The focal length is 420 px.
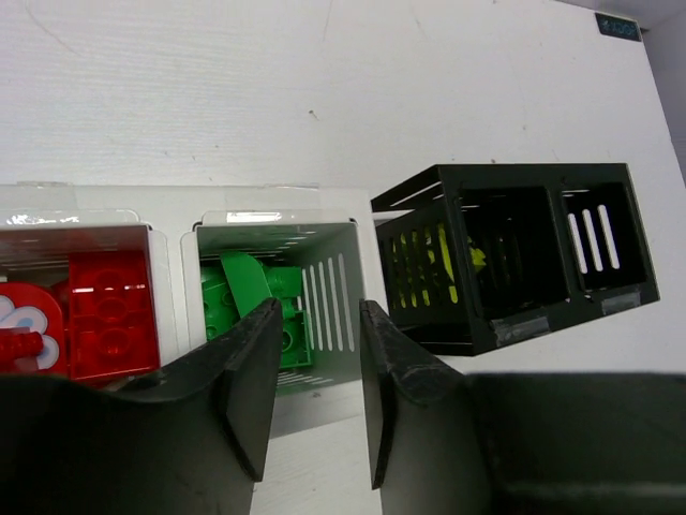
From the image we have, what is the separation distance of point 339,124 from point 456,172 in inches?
6.25

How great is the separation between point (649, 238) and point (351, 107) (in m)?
0.451

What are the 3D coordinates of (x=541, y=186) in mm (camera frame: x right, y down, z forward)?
(133, -48, 268)

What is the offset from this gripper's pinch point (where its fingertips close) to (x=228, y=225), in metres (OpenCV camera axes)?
(-0.039, -0.032, 0.026)

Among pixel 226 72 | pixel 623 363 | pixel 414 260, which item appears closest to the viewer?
pixel 414 260

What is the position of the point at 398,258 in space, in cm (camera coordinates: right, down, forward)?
(4.4, -0.2, 29.1)

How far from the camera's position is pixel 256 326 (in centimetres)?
11.2

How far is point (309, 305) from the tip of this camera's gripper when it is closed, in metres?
0.096

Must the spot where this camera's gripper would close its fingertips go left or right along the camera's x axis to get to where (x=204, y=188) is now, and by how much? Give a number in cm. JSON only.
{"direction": "left", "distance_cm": 4.9}

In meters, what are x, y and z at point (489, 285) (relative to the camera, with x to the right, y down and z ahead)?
(0.116, 0.018, 0.317)

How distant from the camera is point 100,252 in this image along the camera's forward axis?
0.193 meters

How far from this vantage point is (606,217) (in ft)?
1.093

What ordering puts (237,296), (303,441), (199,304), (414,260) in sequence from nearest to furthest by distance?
(199,304) < (237,296) < (414,260) < (303,441)

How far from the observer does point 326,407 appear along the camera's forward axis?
0.593ft

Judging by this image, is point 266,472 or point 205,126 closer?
point 266,472

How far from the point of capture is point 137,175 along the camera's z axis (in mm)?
286

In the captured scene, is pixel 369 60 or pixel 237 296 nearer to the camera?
pixel 237 296

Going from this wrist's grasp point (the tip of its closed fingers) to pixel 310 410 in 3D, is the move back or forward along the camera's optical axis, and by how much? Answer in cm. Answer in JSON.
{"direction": "forward", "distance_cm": 2.8}

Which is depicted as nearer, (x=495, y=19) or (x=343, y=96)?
(x=343, y=96)

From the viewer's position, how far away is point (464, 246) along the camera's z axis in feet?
0.754

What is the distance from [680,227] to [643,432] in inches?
28.69

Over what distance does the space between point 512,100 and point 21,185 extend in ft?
1.570

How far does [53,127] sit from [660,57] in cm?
84.6

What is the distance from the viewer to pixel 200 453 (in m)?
0.061

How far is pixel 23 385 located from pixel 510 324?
24.0cm

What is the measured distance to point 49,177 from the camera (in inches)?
10.36

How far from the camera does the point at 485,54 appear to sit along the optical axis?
465 mm
